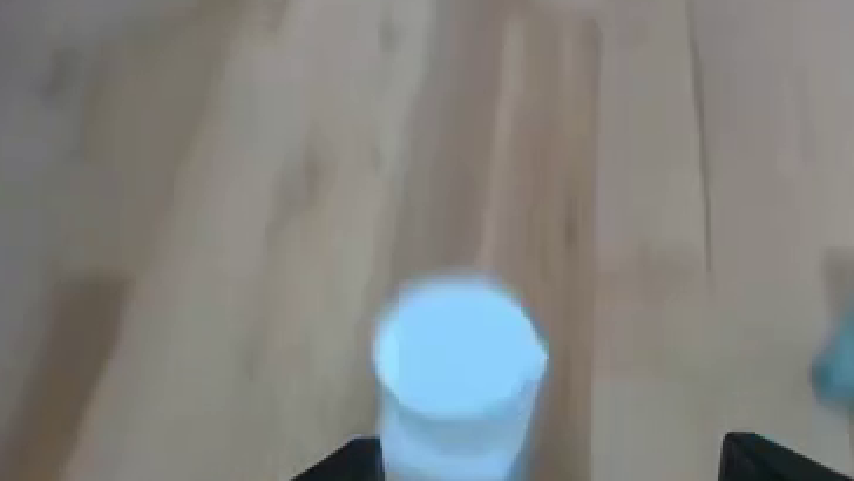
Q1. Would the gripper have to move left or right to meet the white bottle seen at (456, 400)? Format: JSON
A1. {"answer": "left"}

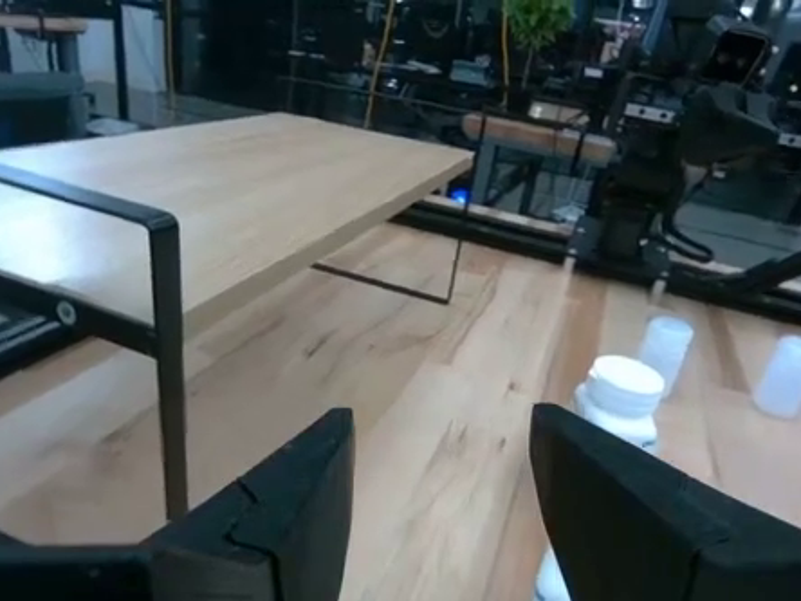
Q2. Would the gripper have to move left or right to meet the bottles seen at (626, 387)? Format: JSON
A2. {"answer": "right"}

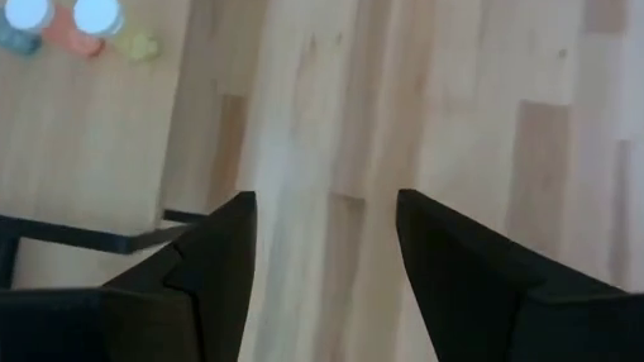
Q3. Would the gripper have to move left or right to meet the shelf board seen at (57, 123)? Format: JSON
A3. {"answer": "left"}

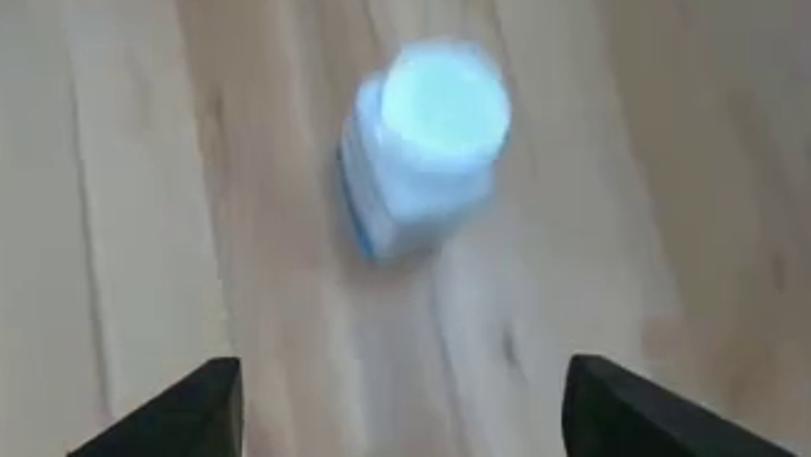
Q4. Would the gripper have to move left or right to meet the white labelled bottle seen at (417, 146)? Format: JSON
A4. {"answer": "right"}

